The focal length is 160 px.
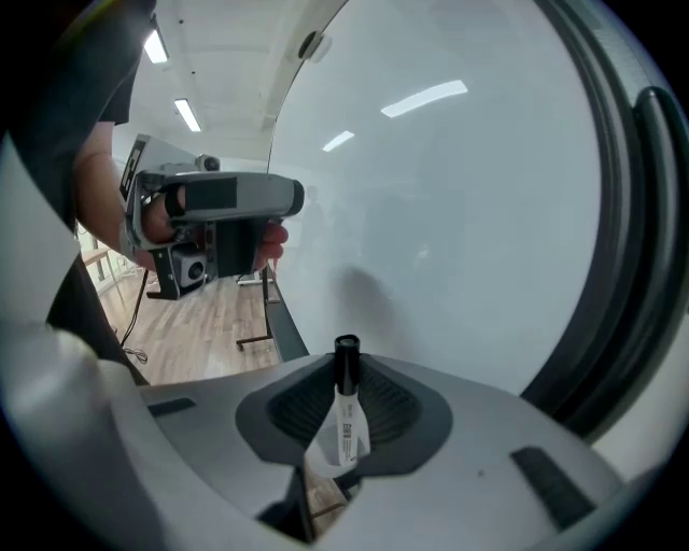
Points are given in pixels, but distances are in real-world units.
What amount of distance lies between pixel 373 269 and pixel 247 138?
507.8cm

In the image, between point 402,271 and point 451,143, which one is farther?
point 402,271

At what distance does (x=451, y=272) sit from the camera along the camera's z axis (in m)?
0.09

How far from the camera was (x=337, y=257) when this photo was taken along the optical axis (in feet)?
0.68

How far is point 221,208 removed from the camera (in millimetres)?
74

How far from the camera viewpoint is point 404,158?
0.10m

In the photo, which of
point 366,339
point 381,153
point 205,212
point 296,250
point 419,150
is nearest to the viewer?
point 205,212

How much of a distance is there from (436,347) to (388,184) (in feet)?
0.42

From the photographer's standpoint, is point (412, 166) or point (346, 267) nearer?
point (412, 166)

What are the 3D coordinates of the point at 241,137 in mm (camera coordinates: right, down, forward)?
(-2612, -3419, 2878)

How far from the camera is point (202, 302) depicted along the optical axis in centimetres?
182.4

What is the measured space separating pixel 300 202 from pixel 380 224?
0.232 feet

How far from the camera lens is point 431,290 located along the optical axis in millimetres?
100

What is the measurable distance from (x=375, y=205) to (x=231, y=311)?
223.1 cm

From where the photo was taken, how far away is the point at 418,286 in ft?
0.36

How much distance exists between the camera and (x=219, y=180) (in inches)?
2.68

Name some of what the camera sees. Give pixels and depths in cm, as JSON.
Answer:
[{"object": "whiteboard marker", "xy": [347, 414], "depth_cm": 10.7}]

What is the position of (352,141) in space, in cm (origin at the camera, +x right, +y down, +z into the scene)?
(0.6, -15.5, 15.7)
